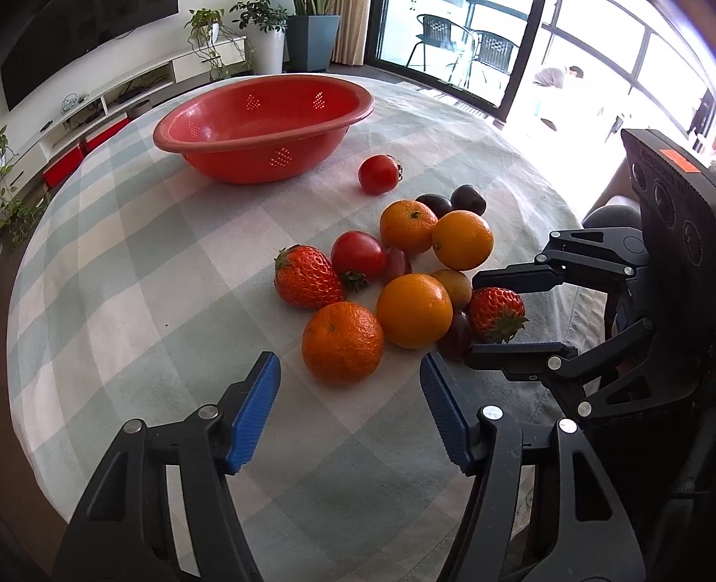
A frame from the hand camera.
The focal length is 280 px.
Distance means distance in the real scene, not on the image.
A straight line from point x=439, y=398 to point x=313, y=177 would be 20.9 centimetres long.
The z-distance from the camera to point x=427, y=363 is 10.4 centimetres.
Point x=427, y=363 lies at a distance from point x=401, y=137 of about 27.6 centimetres.
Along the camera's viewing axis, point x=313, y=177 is 23.2 centimetres out.
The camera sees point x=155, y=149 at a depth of 26.1 centimetres.
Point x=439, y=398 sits 8.9 centimetres from the camera.
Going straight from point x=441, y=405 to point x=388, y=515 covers 7.4 centimetres.
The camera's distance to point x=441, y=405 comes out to 8.7 centimetres.
